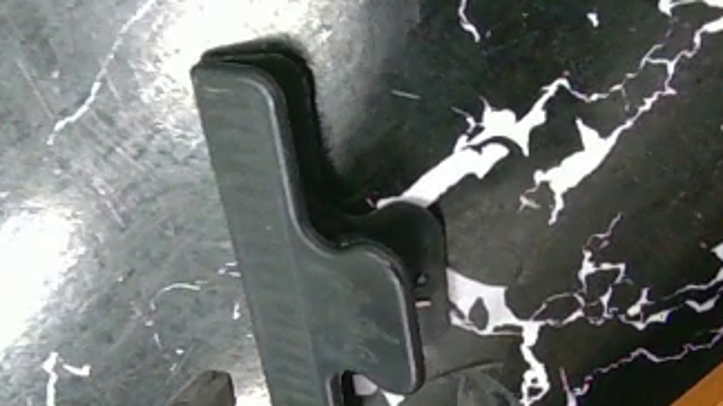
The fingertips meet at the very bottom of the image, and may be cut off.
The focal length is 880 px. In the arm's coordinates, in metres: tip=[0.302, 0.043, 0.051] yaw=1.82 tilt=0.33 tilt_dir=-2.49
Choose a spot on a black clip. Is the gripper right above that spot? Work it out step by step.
Black clip: at (342, 288)
Spot straight below the gripper: (367, 309)
Gap right in the picture ≈ -0.006 m
Gap up in the picture ≈ 0.001 m
Picture right, in the arm's axes = (cos(yaw), sin(yaw)) = (cos(1.82), sin(1.82)) = (-0.247, 0.969)
Picture up, in the arm's axes = (-sin(yaw), cos(yaw)) = (-0.969, -0.247)
Move = gap right × picture right + gap up × picture up = -0.006 × (-0.247, 0.969) + 0.001 × (-0.969, -0.247) = (0.001, -0.006) m
Target = tip + move = (0.302, 0.043) + (0.001, -0.006) = (0.303, 0.037) m
Length of the move = √(0.001² + (-0.006)²) = 0.006 m
Lined up (within 0.02 m)? 0.006 < 0.02, so yes
